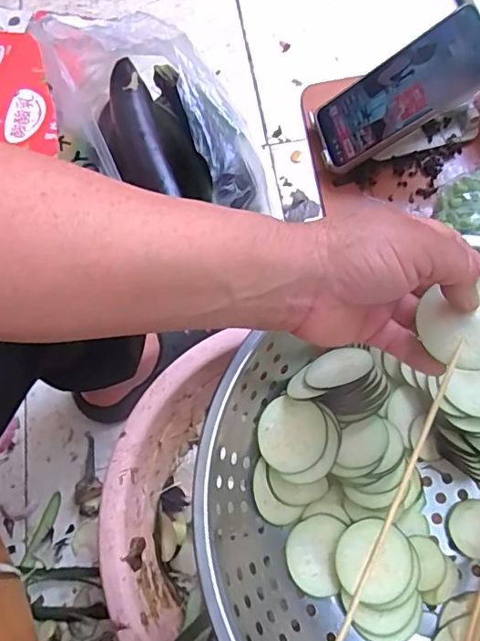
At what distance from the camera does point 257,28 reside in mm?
896

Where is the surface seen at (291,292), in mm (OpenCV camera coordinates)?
(26, -14, 253)

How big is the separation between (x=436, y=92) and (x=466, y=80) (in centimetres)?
2.4

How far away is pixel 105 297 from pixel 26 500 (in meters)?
0.535

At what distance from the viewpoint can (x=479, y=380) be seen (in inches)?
14.58

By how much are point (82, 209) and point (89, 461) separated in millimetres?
529

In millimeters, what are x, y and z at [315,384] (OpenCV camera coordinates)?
(55, 46, 370)

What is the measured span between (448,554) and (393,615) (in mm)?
59

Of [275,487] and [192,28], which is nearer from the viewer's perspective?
[275,487]

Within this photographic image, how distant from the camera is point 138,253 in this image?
0.232 metres

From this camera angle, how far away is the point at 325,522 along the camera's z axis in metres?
0.384

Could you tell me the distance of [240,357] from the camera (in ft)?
1.145

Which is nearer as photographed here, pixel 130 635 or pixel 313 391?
pixel 313 391

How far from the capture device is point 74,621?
2.049ft

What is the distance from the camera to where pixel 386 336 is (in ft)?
1.010

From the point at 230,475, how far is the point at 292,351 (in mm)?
109

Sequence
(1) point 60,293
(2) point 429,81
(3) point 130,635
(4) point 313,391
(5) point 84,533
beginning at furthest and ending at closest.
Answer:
(5) point 84,533, (3) point 130,635, (2) point 429,81, (4) point 313,391, (1) point 60,293

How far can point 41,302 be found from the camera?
232 millimetres

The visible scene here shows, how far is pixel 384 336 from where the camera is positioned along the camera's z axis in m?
0.308

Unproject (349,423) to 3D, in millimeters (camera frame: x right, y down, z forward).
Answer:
(81, 75, 379)

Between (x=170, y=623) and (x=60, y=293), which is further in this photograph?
(x=170, y=623)

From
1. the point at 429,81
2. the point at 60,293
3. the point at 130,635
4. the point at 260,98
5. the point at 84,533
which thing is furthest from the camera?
the point at 260,98

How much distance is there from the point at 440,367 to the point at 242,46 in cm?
79.1
